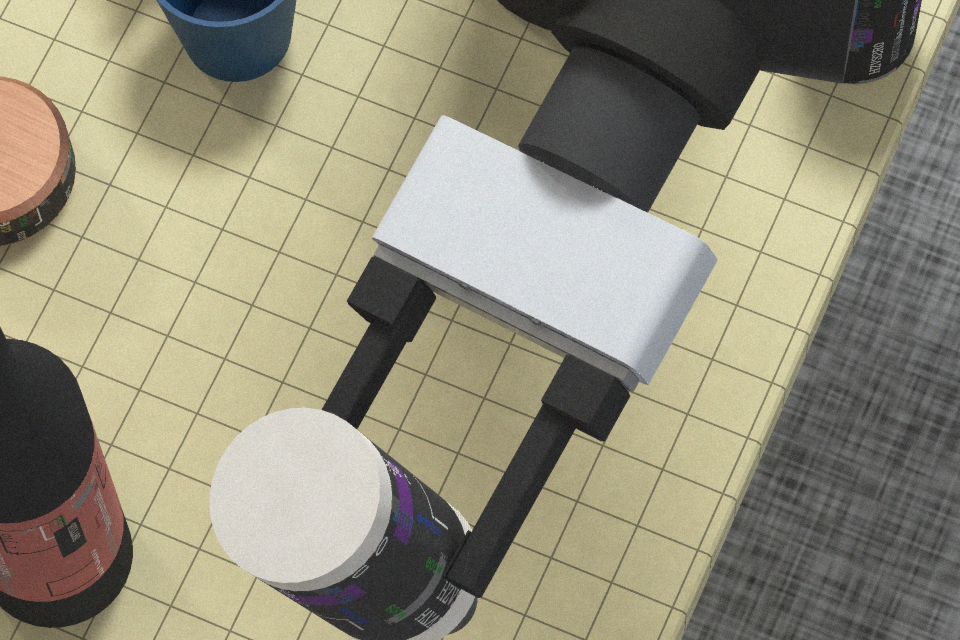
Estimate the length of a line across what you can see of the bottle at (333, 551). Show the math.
Real size ≈ 6.6 cm
Endpoints: (294, 601), (402, 466)
Size in pixels = √((402 - 294)² + (601 - 466)²) = 173 px
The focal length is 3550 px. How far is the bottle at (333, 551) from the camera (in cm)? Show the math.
Distance from the camera = focal length × real size / size in pixels = 3550 × 6.6 / 173 = 135.4 cm
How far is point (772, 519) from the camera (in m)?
2.477
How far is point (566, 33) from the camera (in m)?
1.431
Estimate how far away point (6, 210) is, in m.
1.803
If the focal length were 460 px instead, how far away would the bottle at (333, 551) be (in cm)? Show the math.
Distance from the camera = focal length × real size / size in pixels = 460 × 6.6 / 173 = 17.5 cm
